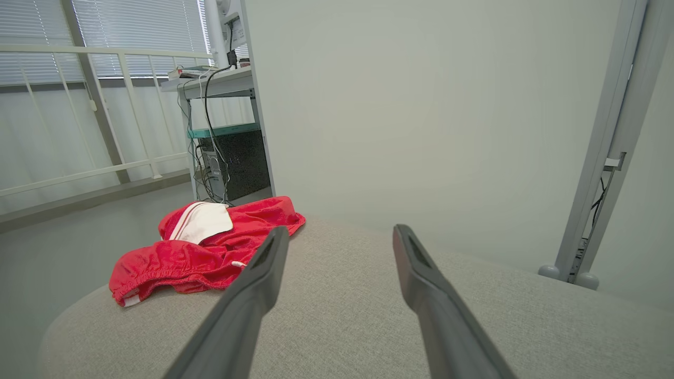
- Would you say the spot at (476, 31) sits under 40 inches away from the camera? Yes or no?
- Yes
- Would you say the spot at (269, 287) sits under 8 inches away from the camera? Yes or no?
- Yes
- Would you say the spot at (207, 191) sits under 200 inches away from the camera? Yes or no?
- Yes
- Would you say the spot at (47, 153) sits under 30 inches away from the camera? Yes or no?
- No
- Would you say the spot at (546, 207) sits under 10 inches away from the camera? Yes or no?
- No
